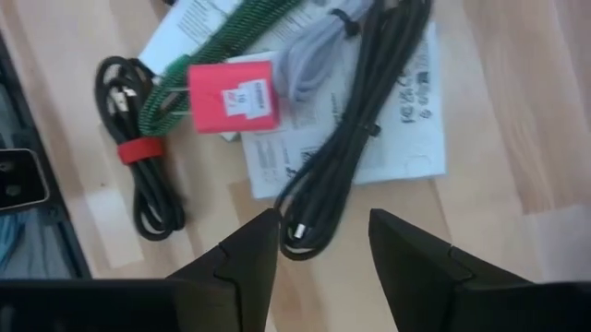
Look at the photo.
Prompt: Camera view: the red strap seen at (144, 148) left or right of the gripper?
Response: Confirmed: left.

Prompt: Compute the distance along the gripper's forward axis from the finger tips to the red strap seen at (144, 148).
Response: 9.0 centimeters from the fingertips.

